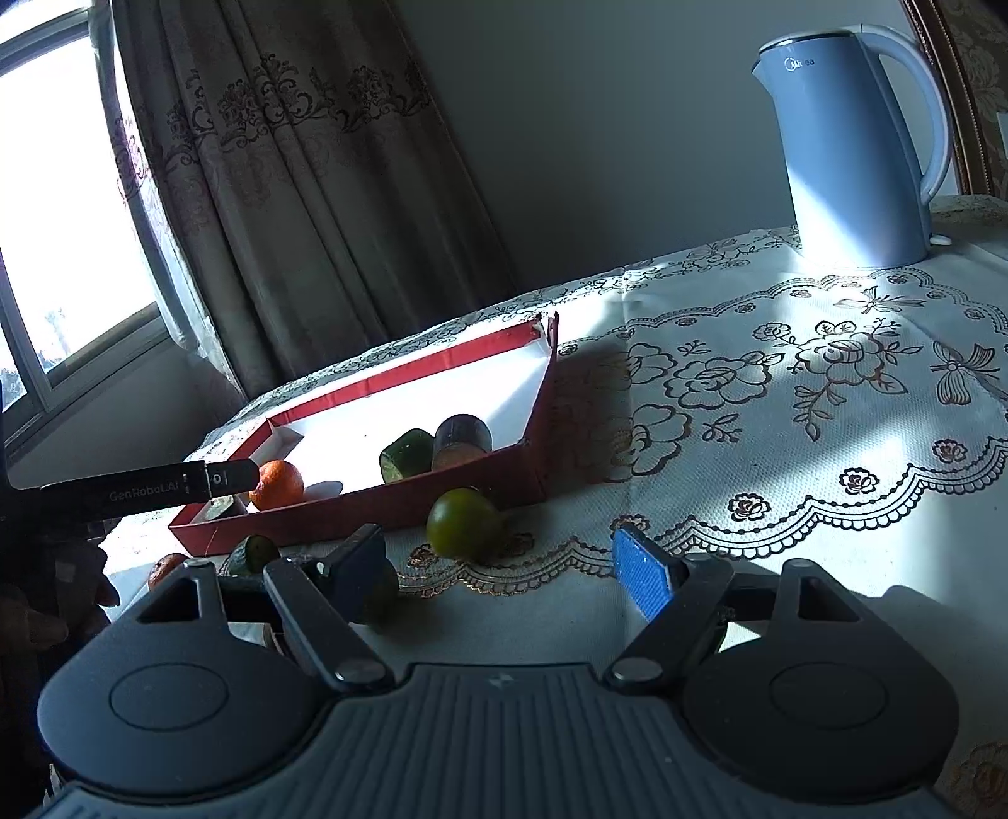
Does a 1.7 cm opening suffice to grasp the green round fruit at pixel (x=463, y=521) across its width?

no

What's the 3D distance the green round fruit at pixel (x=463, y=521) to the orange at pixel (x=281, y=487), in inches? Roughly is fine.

approximately 7 in

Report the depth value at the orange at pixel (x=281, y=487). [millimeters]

approximately 319 mm

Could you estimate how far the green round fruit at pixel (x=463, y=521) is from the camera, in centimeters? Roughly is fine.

approximately 21 cm

